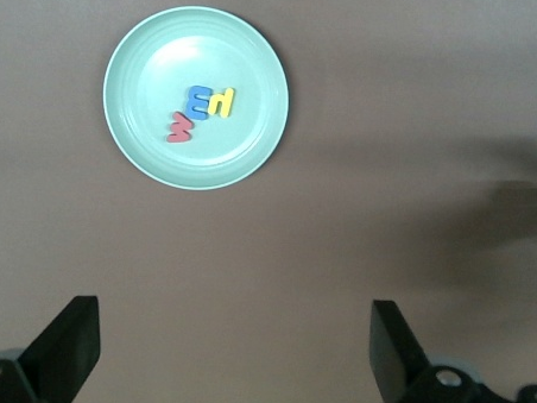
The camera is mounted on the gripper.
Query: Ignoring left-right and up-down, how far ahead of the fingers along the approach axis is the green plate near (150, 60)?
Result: 13.9 in
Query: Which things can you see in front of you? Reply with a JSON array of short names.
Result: ["light green plate", "blue letter", "yellow letter", "red letter", "brown surface", "black gripper fingers"]
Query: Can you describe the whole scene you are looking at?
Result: I'm looking down at a plain brownish surface with a round, mint-green plate on it. Three letter-shaped pieces, in blue, yellow and red, lie on the plate. My two black gripper fingers show at the bottom corners, and a soft shadow falls across the right side.
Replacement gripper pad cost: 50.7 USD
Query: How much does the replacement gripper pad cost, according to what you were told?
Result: The replacement gripper pad costs 50.7 USD.
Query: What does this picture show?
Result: A light green plate holding three colourful letter-shaped pieces sits on a plain brownish surface, with two black gripper fingers at the bottom of the view.
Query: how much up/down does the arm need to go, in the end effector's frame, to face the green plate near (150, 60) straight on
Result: 5.1 in up
